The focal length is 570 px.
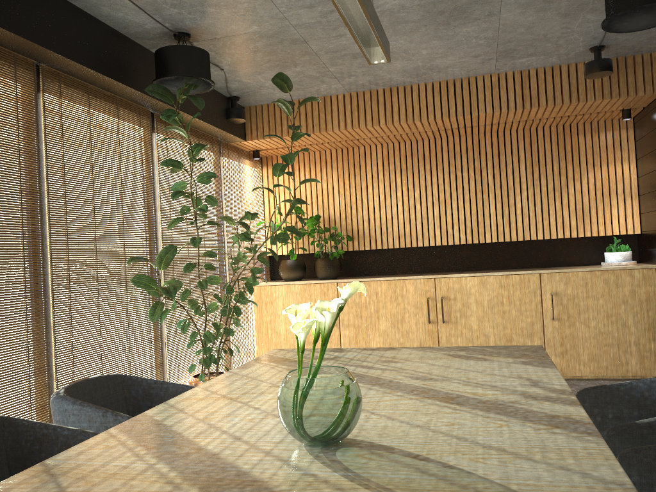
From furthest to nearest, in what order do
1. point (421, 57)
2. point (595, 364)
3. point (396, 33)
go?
point (595, 364)
point (421, 57)
point (396, 33)

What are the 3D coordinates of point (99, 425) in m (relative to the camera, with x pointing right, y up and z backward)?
(-1.14, -0.89, -2.84)

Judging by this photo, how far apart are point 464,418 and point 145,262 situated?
382 centimetres

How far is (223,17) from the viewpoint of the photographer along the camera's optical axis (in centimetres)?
447

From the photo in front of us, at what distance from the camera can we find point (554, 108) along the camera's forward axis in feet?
20.5

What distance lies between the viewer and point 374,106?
6.64 m

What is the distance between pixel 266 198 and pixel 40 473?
6.54m

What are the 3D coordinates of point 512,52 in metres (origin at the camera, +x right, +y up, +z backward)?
(1.83, 1.92, -5.64)

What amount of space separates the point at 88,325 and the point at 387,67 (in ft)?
12.4

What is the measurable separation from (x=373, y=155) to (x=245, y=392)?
216 inches

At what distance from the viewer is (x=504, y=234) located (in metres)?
7.54

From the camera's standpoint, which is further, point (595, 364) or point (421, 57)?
point (595, 364)

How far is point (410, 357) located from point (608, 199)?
190 inches

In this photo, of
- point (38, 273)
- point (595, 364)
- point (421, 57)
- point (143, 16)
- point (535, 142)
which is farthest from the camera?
point (535, 142)

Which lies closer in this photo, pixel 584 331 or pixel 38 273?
pixel 38 273

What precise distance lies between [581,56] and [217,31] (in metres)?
3.73

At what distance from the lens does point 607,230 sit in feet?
23.1

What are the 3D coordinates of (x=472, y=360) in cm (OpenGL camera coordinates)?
(83, -65, -325)

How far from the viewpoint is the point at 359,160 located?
7899 mm

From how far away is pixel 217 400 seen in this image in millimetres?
2644

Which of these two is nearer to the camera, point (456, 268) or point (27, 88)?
point (27, 88)

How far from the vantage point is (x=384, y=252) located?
26.1 feet

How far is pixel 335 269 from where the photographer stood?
749cm
